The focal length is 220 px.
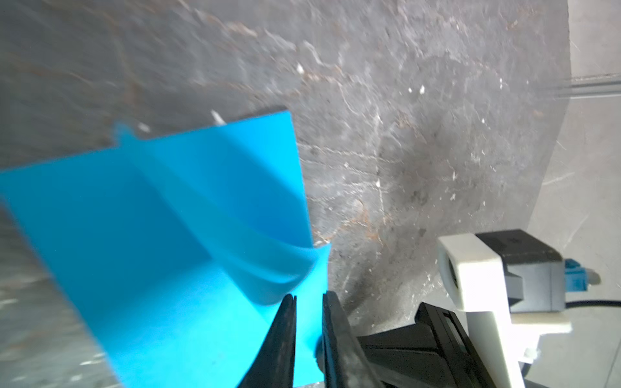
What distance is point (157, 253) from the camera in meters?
0.087

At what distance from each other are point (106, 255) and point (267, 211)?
0.063 meters

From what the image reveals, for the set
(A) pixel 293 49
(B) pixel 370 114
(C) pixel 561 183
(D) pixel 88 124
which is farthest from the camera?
(C) pixel 561 183

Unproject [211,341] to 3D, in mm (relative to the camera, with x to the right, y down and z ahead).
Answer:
(-49, 73, 107)

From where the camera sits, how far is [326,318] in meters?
0.081

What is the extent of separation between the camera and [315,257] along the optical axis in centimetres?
13.8

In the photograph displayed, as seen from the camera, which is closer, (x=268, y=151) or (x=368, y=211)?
(x=268, y=151)

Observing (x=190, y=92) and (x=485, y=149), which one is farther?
(x=485, y=149)

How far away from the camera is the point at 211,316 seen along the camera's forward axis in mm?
104

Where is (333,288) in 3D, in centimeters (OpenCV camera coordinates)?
(1.7, 7.0, 15.5)

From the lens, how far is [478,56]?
211mm

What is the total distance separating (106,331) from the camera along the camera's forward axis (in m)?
0.083

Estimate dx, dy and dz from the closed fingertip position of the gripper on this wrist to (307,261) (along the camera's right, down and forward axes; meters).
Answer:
(-0.001, -0.006, 0.040)

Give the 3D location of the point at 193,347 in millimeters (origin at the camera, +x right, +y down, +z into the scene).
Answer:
(-55, 72, 102)

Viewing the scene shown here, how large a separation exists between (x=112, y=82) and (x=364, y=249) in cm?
16.4

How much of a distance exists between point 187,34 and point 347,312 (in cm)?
18.8

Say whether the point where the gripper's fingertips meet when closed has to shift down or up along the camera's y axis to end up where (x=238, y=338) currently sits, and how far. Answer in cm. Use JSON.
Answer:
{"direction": "down", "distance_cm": 2.6}

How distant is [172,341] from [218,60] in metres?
0.115

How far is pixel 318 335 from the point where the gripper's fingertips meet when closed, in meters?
0.077

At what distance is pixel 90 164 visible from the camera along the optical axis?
0.071 m

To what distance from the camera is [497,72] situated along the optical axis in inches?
9.63

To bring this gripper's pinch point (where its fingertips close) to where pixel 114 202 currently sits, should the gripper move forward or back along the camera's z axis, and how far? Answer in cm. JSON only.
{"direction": "back", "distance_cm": 1.8}

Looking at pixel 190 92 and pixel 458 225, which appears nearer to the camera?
pixel 190 92

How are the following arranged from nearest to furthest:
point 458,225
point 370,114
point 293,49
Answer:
point 293,49, point 370,114, point 458,225

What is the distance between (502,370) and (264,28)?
0.196 m

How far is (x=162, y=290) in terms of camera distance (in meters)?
0.091

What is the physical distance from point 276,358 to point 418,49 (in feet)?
0.620
